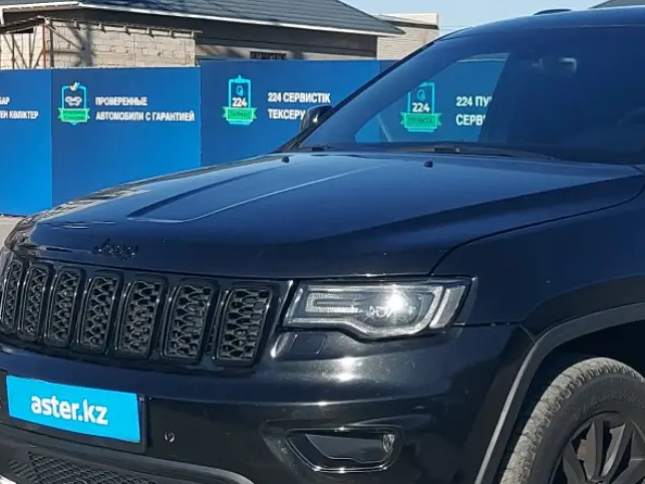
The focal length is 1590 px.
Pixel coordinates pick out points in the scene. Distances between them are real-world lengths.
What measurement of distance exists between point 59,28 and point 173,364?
33464 mm

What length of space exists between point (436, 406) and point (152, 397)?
0.71m

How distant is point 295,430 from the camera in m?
3.72

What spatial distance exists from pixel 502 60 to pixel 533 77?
0.76 ft

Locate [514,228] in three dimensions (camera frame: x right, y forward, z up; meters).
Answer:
(0.48, 3.96, 0.03)

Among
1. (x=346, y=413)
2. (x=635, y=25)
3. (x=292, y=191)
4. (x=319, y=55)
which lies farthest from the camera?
(x=319, y=55)

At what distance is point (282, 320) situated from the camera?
3.82 metres

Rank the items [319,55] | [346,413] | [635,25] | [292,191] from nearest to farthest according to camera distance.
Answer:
[346,413]
[292,191]
[635,25]
[319,55]

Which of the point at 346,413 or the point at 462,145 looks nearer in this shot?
the point at 346,413

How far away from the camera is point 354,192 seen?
432 centimetres

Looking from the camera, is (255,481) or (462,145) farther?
(462,145)

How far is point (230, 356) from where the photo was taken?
387 cm

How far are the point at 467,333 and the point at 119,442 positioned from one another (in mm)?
932

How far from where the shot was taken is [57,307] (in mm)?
4291

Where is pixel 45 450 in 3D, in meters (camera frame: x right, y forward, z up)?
(-0.72, 4.23, -0.54)

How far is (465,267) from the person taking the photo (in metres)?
3.80

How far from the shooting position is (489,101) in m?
5.23

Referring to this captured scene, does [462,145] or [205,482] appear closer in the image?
[205,482]

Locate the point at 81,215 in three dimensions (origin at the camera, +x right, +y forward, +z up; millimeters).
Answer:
(-660, 4513, 72)

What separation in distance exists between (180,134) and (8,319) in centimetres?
1451

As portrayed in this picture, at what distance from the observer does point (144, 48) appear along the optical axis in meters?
37.6

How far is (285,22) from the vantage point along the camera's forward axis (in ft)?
131

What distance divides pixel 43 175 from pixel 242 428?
17665 mm
